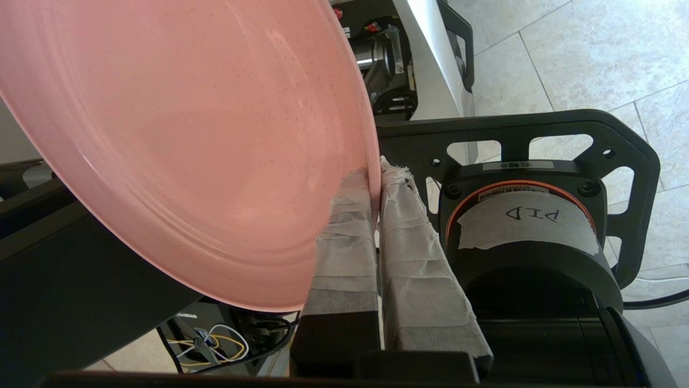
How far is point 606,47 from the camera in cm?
86.8

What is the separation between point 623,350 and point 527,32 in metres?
0.995

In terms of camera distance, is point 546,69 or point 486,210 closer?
point 486,210

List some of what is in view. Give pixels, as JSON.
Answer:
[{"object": "round matte salmon-pink plate", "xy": [183, 140]}]

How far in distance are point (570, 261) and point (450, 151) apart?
113mm

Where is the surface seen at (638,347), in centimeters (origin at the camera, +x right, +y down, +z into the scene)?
(10.1, 5.2, 11.8)

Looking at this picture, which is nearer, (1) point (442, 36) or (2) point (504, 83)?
(1) point (442, 36)

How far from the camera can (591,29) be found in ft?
2.807

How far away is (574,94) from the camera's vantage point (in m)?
0.951

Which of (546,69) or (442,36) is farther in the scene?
(546,69)

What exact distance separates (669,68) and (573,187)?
98.4cm

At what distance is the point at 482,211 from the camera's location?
0.210 m

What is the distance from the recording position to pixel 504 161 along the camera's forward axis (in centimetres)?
23.6

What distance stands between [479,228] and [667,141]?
3.675 ft

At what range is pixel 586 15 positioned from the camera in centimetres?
84.2

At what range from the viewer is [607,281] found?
167 mm

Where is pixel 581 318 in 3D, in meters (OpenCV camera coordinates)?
(0.092, 0.048, 0.135)

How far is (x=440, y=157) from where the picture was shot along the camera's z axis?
0.247 meters
